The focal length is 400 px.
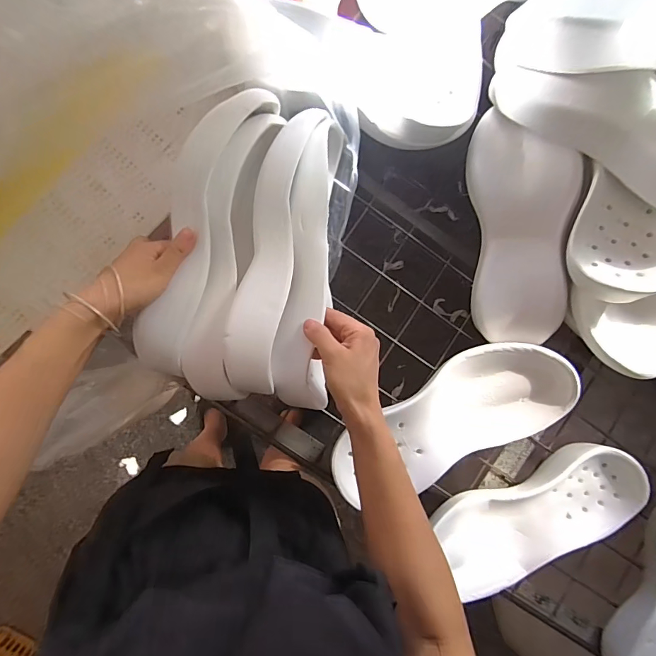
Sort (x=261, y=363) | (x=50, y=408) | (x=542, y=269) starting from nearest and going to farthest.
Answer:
1. (x=50, y=408)
2. (x=261, y=363)
3. (x=542, y=269)

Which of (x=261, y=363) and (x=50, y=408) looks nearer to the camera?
(x=50, y=408)

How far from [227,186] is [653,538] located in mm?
706

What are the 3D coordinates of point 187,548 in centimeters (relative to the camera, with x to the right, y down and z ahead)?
(-13.8, 21.6, 39.3)

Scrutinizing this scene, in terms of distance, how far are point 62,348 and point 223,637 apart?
0.792 ft

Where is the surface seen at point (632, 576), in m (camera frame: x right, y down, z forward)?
(0.431, 0.352, 0.566)

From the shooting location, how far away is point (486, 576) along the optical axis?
506 millimetres

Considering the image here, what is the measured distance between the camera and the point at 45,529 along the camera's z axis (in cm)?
125.0

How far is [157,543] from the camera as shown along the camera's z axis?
396 millimetres

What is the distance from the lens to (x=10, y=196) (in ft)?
1.411

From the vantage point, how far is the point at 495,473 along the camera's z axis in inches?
21.77

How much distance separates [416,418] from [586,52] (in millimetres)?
440

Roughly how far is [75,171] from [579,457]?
0.712m

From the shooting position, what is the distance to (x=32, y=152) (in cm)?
39.5

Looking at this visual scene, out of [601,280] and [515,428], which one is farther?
[515,428]

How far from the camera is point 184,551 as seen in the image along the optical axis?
15.35 inches

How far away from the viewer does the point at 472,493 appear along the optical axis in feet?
1.724

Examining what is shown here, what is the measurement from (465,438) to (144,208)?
48.6 centimetres

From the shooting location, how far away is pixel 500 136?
0.483 m

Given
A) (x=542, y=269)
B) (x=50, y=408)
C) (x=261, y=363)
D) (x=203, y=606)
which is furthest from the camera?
(x=542, y=269)

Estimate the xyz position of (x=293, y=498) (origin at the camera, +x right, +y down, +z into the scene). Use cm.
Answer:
(-4.8, 23.2, 54.4)

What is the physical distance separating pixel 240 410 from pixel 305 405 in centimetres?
10.9

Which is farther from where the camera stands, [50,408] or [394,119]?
[394,119]
